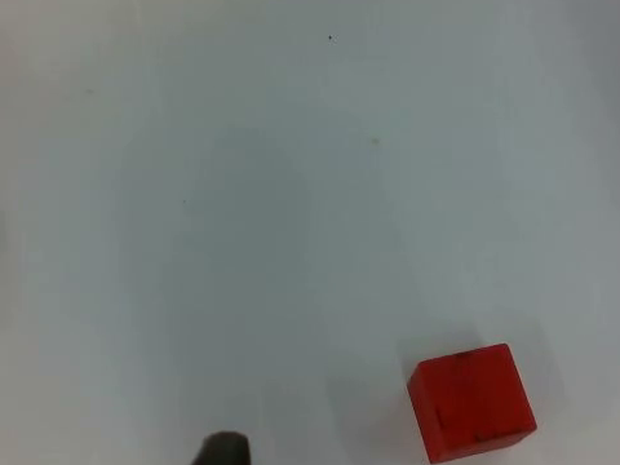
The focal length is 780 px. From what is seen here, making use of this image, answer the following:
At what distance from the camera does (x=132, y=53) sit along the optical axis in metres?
0.573

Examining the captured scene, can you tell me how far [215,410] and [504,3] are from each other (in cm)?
36.4

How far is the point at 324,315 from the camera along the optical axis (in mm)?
485

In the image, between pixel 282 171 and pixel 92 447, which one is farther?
pixel 282 171

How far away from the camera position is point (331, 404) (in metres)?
0.460

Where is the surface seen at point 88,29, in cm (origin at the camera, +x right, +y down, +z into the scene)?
(-16.2, -14.8, 58.2)

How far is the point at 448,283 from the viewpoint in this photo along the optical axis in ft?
1.627

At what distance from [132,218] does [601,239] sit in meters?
0.302

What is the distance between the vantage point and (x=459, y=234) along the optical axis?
0.512 metres

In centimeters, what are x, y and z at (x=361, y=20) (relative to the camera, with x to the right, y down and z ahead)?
(3.7, -15.5, 58.8)

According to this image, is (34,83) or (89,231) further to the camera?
(34,83)

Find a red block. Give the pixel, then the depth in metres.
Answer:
[470,402], 0.413 metres

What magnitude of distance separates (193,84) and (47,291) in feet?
0.586

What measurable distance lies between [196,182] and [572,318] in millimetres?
254

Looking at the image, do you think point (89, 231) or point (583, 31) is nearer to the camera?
point (89, 231)

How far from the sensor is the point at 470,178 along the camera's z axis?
0.530 meters

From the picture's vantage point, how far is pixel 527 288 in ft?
1.625

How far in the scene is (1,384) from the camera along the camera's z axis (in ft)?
1.521
